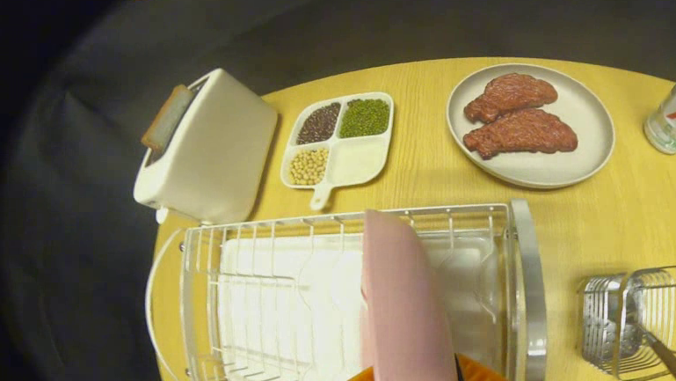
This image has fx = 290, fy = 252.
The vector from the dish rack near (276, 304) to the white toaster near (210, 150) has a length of 22.9 cm.
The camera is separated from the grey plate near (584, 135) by 24.5 cm.
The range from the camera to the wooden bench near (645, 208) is 17.9 cm.
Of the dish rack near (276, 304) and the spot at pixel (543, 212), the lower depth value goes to the spot at pixel (543, 212).
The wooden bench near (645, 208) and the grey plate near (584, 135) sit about 12.5 cm from each other.
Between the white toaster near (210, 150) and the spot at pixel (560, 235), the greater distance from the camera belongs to the white toaster near (210, 150).
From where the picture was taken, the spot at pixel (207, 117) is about 33.4 cm away.
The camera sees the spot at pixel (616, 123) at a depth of 23.8 cm.
